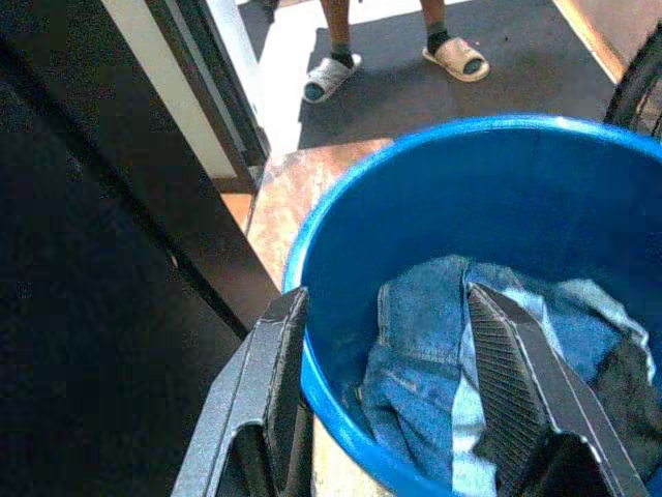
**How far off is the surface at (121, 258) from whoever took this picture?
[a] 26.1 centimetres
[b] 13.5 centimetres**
a

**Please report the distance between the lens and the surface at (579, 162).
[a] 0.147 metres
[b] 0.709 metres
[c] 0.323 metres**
c

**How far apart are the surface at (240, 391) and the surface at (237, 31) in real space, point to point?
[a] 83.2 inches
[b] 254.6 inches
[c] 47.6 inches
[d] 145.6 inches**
c

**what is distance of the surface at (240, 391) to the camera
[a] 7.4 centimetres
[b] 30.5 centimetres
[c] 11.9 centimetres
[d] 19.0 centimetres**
a

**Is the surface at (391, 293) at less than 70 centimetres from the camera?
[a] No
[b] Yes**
b

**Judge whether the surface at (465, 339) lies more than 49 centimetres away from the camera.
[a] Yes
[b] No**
b

